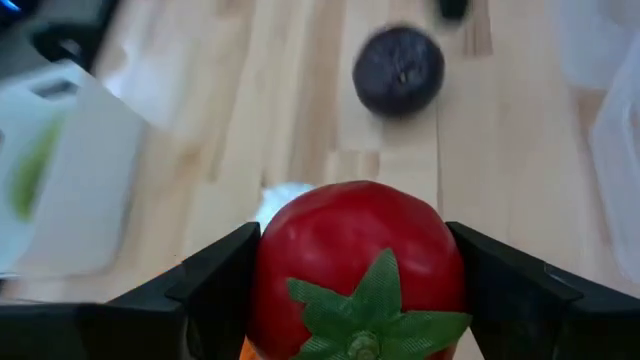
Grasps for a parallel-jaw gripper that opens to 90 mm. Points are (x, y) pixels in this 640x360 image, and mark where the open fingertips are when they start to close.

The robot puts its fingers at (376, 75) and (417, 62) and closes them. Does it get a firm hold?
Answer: No

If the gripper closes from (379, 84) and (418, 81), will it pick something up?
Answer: No

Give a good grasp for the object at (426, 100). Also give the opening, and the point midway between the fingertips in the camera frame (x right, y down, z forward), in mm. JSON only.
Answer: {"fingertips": [[343, 96], [459, 65]], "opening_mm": 89, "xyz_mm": [59, -78, 249]}

